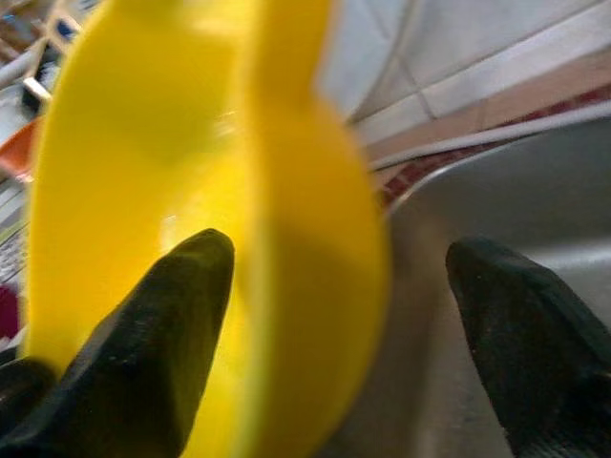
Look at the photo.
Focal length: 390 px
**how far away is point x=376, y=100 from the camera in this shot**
About 43.4 cm.

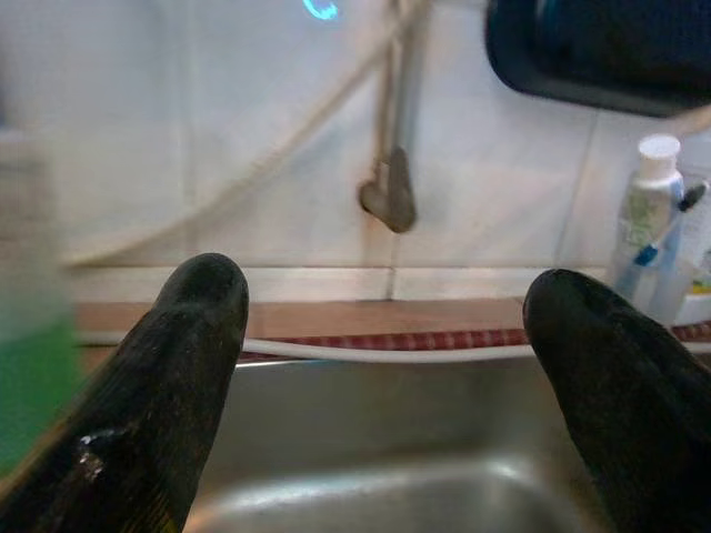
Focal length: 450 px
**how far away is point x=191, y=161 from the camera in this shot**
About 36.9 cm.

